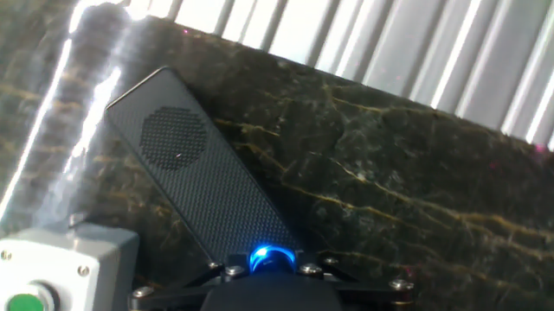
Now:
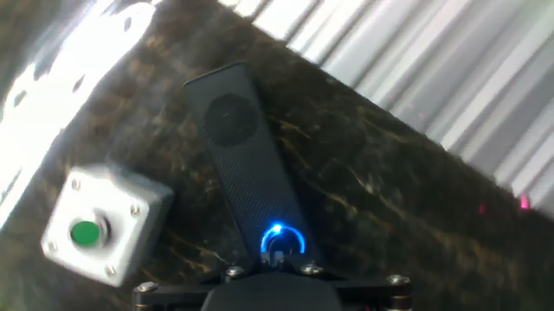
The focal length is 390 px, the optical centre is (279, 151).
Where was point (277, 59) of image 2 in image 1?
[215, 54]
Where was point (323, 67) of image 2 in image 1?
[270, 51]
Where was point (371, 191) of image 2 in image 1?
[364, 180]
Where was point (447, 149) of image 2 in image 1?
[435, 106]
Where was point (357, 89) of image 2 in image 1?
[317, 65]
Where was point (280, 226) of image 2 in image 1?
[265, 249]
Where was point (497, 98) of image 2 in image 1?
[481, 36]
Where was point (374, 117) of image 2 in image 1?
[344, 93]
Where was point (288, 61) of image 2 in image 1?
[229, 54]
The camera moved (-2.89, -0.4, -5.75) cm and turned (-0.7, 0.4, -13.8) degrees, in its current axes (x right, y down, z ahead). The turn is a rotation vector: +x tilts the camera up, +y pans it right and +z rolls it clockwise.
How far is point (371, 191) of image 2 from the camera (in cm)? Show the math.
Same point in image 1: (364, 180)
Lens distortion: small
With the camera's turn undone = (364, 180) rotated by (0.7, -0.4, 13.8) degrees = (352, 194)
Disparity in x = 352 - 371 = -19 px
Pixels from centre = 352 - 279 = 73 px
Depth = (focal length * move right - pixels from centre * move ahead) / disparity = (390 * (-2.89) - 73 * (-5.75)) / (-19) = (-1127.1 - (-419.75)) / (-19) = -707.35 / (-19) = 37.2 cm
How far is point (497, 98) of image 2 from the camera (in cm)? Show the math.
Same point in image 1: (481, 36)
Lens distortion: small
With the camera's turn undone = (481, 36) rotated by (0.7, -0.4, 13.8) degrees = (500, 83)
Disparity in y = 83 - 98 = -15 px
Pixels from centre = 83 - 151 = -68 px
Depth = (focal length * move down - pixels from centre * move ahead) / disparity = (390 * (-0.4) - (-68) * (-5.75)) / (-15) = (-156 - 391) / (-15) = -547 / (-15) = 36.5 cm
